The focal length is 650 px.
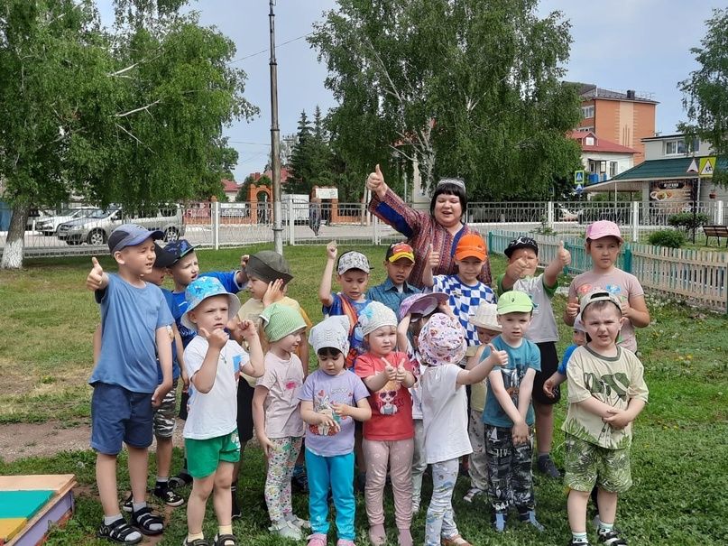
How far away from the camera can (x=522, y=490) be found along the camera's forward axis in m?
3.72

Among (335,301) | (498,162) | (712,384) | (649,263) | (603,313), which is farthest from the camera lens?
(498,162)

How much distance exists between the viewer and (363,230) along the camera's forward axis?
2684cm

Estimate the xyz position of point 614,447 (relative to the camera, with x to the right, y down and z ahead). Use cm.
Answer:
(128, 89, 332)

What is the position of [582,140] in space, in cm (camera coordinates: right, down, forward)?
(2211, -1343, 6588)

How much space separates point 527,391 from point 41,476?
2.92 metres

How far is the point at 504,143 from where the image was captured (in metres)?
24.6

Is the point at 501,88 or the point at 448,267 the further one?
the point at 501,88

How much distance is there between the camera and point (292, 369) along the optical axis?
3715 millimetres

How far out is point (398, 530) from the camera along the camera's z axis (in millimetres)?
3607

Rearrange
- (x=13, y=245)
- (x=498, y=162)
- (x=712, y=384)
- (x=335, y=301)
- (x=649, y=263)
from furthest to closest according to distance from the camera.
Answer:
(x=498, y=162) → (x=13, y=245) → (x=649, y=263) → (x=712, y=384) → (x=335, y=301)

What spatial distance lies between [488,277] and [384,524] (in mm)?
1690

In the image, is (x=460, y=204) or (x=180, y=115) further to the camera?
(x=180, y=115)

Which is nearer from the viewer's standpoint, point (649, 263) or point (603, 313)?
point (603, 313)

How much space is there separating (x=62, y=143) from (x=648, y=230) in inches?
815

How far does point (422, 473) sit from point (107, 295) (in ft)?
6.88

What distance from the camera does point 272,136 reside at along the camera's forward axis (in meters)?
15.0

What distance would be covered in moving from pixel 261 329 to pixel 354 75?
22.7 meters

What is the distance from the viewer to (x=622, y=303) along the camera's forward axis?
3820 mm

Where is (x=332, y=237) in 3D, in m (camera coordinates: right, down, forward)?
(-1.18, -1.31, 24.20)

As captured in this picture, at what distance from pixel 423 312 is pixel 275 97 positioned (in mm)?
11891

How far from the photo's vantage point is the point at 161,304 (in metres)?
3.72

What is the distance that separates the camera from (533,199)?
132ft
